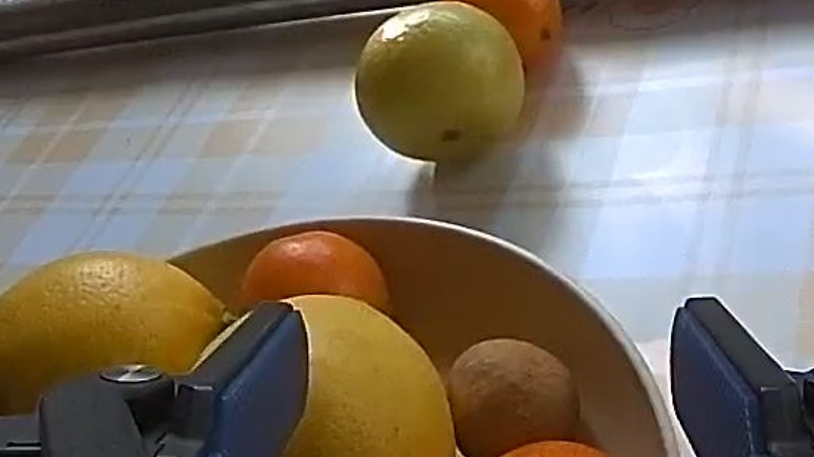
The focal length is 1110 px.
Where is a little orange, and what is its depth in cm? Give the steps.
Location: (303, 261)
Opposite edges: (247, 268), (380, 272)
Size in pixels = √((380 − 247)² + (272 − 268)²) = 133 px
Real size ≈ 3.1 cm
Distance from the camera = focal length × real size / size in pixels = 1110 × 3.1 / 133 = 25.9 cm
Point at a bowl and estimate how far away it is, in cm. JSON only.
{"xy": [459, 288], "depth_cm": 25.2}
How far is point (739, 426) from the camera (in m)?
0.098
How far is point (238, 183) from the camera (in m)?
0.356
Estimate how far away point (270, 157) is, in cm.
36.4
